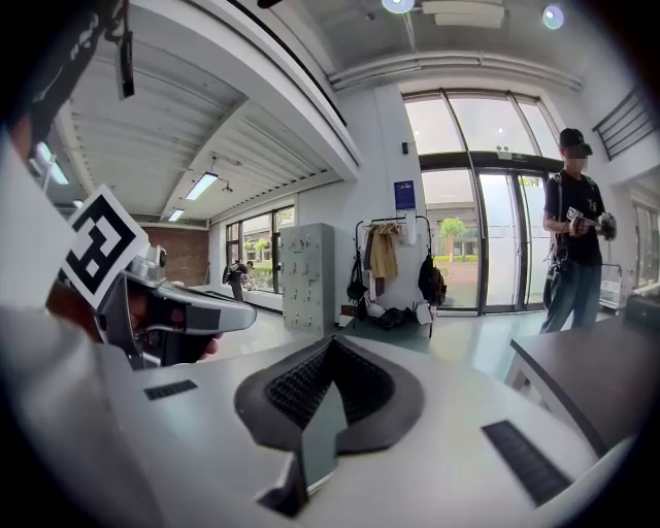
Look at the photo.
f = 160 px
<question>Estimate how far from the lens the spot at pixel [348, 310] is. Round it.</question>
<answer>The camera sees the spot at pixel [348, 310] at a depth of 2.7m.</answer>
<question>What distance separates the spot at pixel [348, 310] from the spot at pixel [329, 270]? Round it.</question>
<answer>The actual distance between the spot at pixel [348, 310] and the spot at pixel [329, 270] is close to 0.8m.</answer>
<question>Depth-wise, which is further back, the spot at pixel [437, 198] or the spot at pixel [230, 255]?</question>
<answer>Of the spot at pixel [437, 198] and the spot at pixel [230, 255], the one with the larger depth is the spot at pixel [230, 255].</answer>
